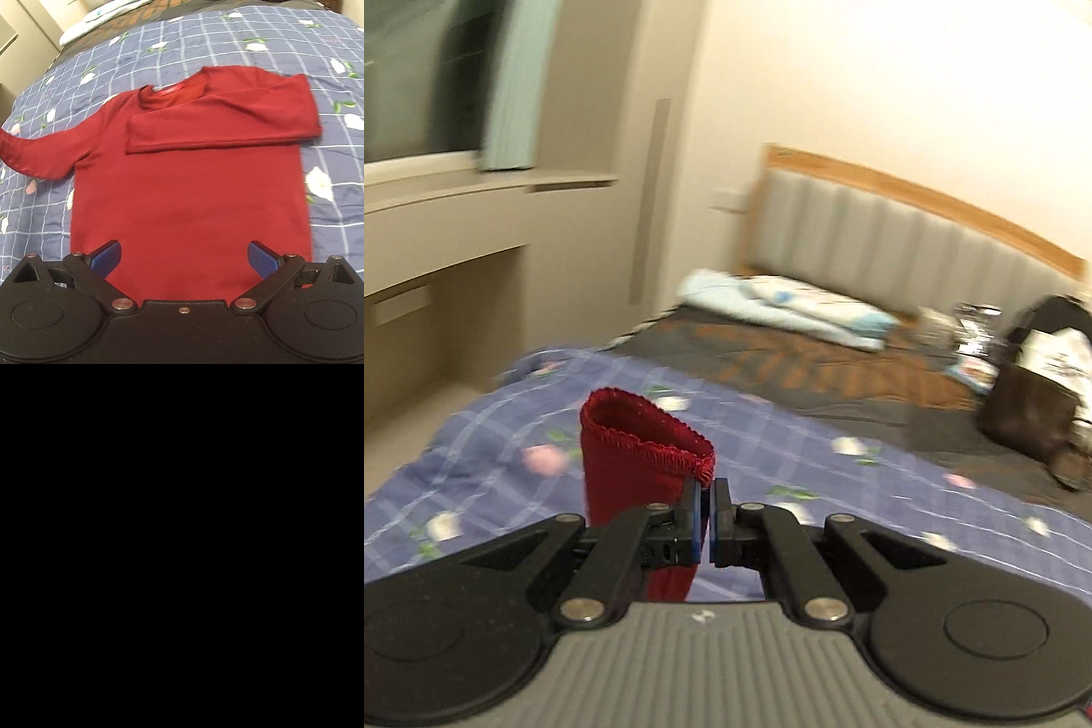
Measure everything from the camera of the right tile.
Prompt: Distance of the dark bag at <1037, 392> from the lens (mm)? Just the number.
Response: 841

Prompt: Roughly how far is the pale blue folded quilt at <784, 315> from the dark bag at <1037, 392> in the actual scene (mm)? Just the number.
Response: 761

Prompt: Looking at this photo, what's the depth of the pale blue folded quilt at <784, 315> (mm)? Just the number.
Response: 1232

